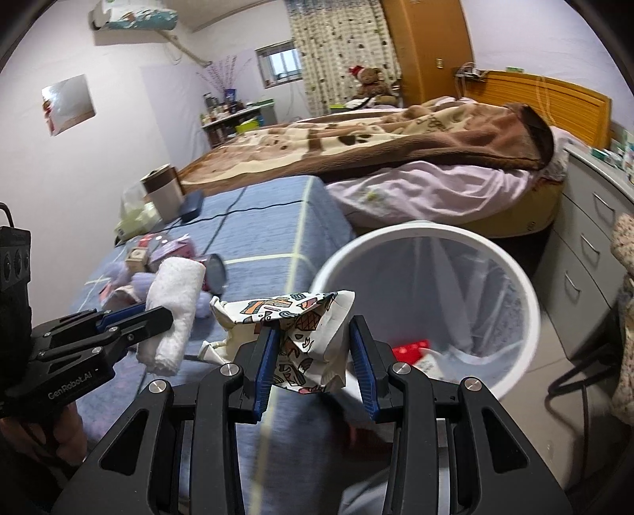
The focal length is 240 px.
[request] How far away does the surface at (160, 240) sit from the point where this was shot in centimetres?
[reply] 35.5
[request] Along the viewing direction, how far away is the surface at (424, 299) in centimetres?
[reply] 32.9
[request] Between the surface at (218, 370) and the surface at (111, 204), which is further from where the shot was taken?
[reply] surface at (111, 204)
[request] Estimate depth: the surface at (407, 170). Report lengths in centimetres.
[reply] 58.6
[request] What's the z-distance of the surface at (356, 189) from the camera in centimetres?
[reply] 59.7
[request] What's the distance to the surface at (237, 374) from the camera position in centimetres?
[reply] 7.5
